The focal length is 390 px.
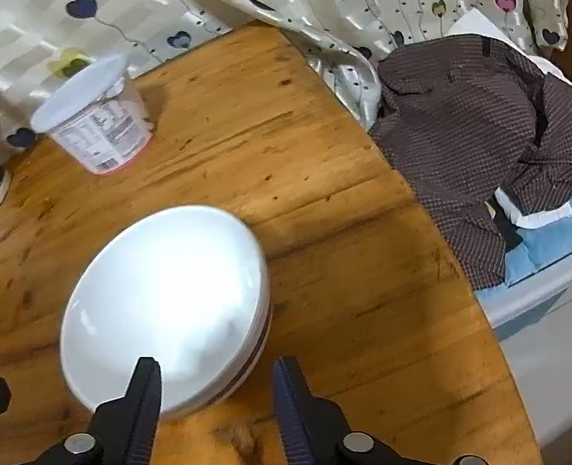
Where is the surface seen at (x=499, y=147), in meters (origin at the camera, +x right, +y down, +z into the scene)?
(0.306, -0.123, 0.485)

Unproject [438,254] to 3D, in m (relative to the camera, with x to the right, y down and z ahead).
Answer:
(0.087, 0.011, 0.209)

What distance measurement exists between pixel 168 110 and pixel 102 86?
113 millimetres

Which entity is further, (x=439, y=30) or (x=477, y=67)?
(x=439, y=30)

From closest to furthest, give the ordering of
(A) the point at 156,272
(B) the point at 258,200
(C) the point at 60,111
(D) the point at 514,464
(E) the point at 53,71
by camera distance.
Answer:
(D) the point at 514,464 < (A) the point at 156,272 < (B) the point at 258,200 < (C) the point at 60,111 < (E) the point at 53,71

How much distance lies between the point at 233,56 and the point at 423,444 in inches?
17.79

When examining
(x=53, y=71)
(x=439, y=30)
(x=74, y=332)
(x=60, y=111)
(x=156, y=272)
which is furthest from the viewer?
(x=439, y=30)

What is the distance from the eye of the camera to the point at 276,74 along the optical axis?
0.386 m

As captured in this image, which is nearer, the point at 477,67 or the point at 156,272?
the point at 156,272

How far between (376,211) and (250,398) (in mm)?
134

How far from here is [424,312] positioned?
19.2 centimetres

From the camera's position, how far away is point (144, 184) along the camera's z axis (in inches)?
13.31

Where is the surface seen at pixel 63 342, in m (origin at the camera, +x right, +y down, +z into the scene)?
(-0.111, 0.055, 0.169)

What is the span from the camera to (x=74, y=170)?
0.411 meters

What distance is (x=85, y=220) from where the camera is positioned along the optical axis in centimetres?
33.7

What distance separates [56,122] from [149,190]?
108 millimetres

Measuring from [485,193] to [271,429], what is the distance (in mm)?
487

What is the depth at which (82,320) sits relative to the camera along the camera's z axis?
7.14 inches

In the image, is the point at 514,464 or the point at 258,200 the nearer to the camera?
the point at 514,464

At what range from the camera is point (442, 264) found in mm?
205

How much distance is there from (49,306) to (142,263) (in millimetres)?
149

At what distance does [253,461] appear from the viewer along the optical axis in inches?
6.62

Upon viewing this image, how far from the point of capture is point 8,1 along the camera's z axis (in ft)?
1.327
